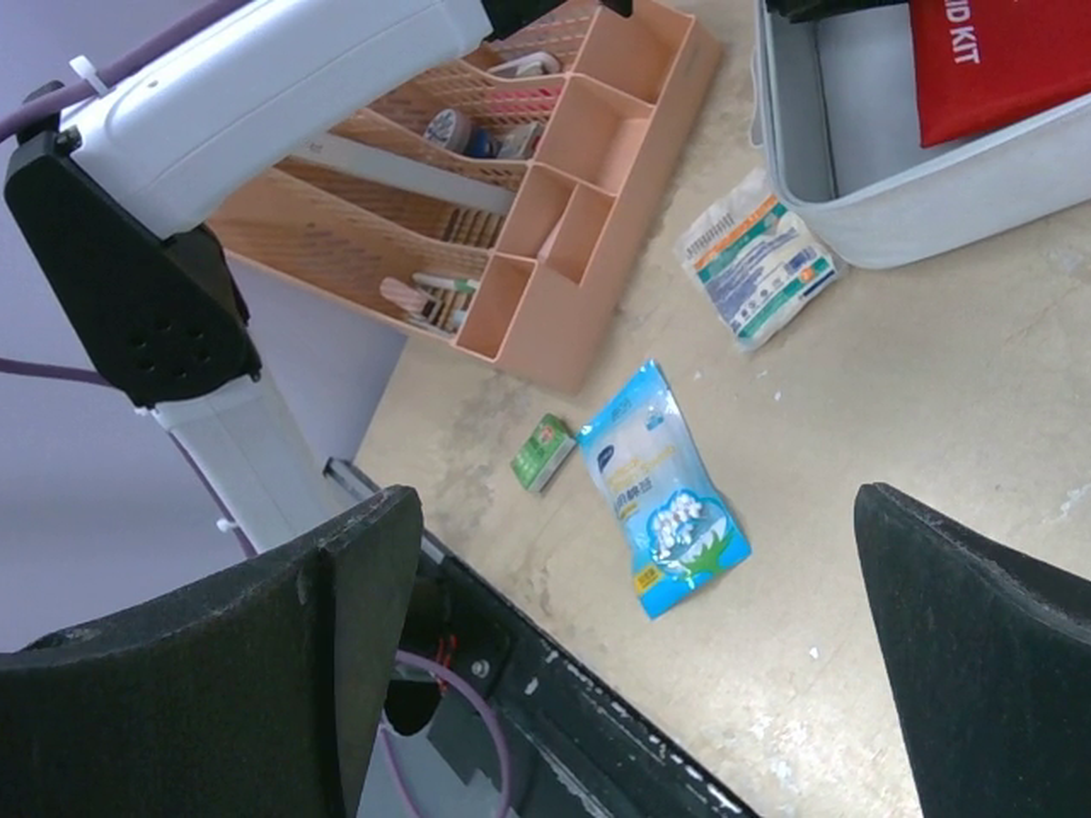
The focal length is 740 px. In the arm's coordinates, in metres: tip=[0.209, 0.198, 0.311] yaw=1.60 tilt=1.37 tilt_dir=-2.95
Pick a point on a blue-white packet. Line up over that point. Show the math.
Blue-white packet: pixel (643, 460)
Spot straight below the gripper: (1026, 641)
Gap right in the image ≈ -0.228 m
Gap up in the image ≈ 0.144 m
Image right, in the arm's axes = (cos(yaw), sin(yaw)) = (cos(1.60), sin(1.60)) = (-0.029, 1.000)
Image up, in the arm's axes = (-sin(yaw), cos(yaw)) = (-1.000, -0.029)
Move = gap right * image right + gap up * image up = -0.228 * (-0.029, 1.000) + 0.144 * (-1.000, -0.029) = (-0.137, -0.232) m
Target = tip + move = (0.209, 0.198) + (-0.137, -0.232) = (0.072, -0.034) m
Length of the move = sqrt((-0.137)^2 + (-0.232)^2) = 0.269 m
Lined up already (within 0.02 m)? 0.269 >= 0.02, so no
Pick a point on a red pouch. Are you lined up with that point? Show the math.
Red pouch: pixel (1015, 55)
Spot straight below the gripper: (1026, 641)
Gap right in the image ≈ 0.066 m
Gap up in the image ≈ 0.317 m
Image right, in the arm's axes = (cos(yaw), sin(yaw)) = (cos(1.60), sin(1.60)) = (-0.029, 1.000)
Image up, in the arm's axes = (-sin(yaw), cos(yaw)) = (-1.000, -0.029)
Move = gap right * image right + gap up * image up = 0.066 * (-0.029, 1.000) + 0.317 * (-1.000, -0.029) = (-0.319, 0.057) m
Target = tip + move = (0.209, 0.198) + (-0.319, 0.057) = (-0.110, 0.255) m
Length of the move = sqrt((-0.319)^2 + 0.057^2) = 0.324 m
Lined up (within 0.02 m)? 0.324 >= 0.02, so no
